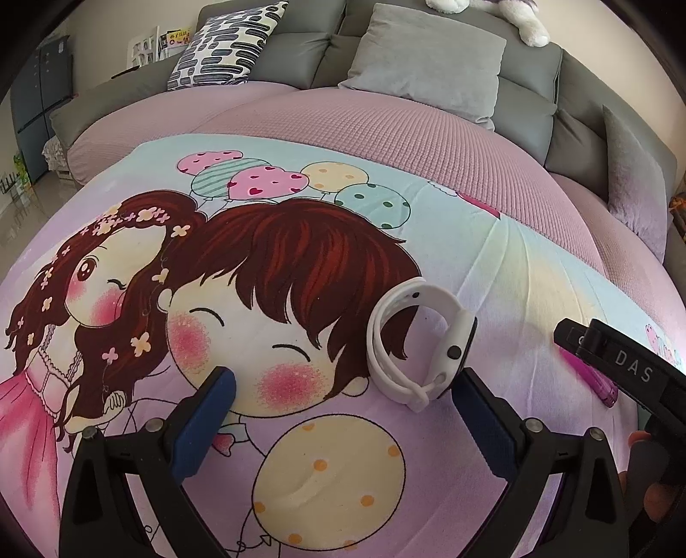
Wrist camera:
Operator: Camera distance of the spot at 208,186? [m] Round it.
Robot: 0.18 meters
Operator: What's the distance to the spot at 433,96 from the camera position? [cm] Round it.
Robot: 47 centimeters
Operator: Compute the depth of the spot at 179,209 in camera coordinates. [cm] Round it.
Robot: 16 centimeters
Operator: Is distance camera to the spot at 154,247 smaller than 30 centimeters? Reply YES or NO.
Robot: YES
